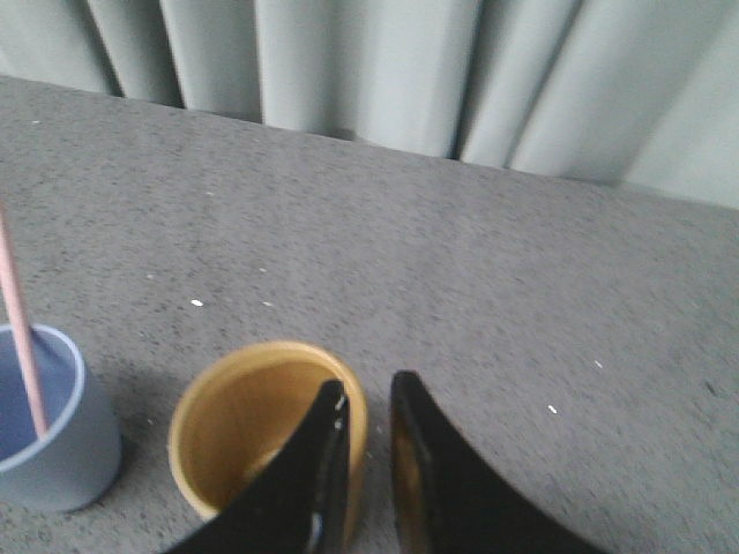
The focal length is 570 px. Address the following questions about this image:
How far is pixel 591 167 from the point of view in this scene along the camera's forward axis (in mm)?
528

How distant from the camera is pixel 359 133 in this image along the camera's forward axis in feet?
1.858

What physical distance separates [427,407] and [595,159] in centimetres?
48.2

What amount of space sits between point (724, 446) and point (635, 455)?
61 mm

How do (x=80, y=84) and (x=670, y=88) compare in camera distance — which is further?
(x=80, y=84)

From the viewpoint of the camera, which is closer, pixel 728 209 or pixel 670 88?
pixel 670 88

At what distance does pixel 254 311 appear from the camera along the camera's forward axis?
0.421 meters

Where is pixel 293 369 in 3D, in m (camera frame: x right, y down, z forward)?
(-0.034, 0.050, 0.268)

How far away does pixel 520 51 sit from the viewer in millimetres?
437

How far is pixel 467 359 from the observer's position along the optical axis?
403 mm

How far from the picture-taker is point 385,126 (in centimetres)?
53.6

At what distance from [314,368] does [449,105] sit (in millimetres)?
314

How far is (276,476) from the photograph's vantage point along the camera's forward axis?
0.077 m

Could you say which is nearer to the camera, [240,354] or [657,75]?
[240,354]

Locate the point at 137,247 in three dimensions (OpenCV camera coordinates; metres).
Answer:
(-0.181, -0.013, 0.454)

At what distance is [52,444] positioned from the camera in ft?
0.828

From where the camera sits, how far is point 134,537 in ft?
1.059

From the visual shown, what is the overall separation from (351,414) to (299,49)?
1.178 feet

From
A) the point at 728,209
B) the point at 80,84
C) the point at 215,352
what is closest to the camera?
the point at 215,352

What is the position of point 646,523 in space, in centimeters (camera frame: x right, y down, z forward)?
(16.6, 15.4, 33.9)

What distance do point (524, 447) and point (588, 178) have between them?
0.284m

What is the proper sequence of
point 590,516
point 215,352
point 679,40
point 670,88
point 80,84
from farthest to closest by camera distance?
point 80,84
point 670,88
point 679,40
point 215,352
point 590,516

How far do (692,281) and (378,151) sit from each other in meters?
0.286
